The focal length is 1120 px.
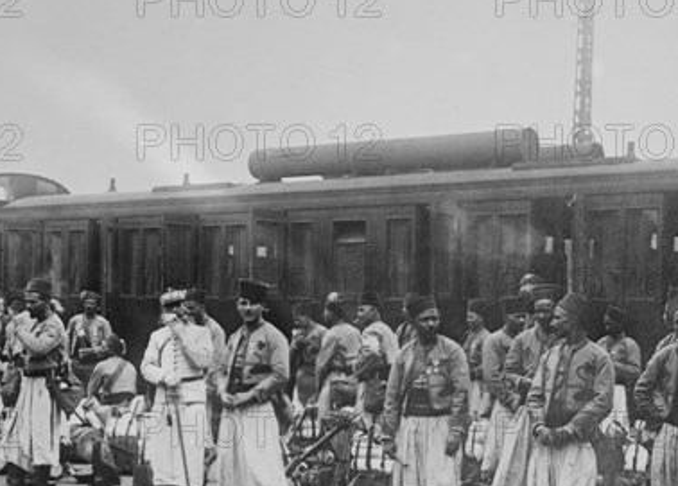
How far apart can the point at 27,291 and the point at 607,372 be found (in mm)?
5213

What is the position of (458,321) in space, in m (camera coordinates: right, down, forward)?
(1.55, 1.03, 14.67)

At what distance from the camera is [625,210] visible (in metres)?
13.5

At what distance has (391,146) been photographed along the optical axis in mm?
16857

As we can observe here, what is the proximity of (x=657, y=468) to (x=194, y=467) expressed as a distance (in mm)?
3611

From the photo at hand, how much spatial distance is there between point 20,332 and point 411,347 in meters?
3.80

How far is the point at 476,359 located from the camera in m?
11.2

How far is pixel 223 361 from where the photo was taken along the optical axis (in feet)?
29.6

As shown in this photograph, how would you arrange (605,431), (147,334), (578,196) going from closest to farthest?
1. (605,431)
2. (578,196)
3. (147,334)

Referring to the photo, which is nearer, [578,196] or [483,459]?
[483,459]

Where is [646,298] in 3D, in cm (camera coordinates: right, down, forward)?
(357, 65, 1313)

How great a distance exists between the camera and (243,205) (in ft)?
55.7

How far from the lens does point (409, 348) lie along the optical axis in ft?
26.1

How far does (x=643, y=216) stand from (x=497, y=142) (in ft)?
9.69

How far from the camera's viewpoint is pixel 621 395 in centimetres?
1054

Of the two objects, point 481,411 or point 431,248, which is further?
point 431,248

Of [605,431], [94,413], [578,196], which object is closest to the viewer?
[605,431]

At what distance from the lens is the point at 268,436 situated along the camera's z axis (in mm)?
8530

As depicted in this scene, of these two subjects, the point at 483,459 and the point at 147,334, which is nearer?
the point at 483,459

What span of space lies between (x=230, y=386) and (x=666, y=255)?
648cm

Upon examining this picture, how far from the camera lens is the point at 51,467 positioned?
1002 centimetres

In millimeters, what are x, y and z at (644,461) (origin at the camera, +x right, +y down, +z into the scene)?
(2507, 1794, 9290)

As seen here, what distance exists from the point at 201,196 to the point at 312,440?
7.48 m
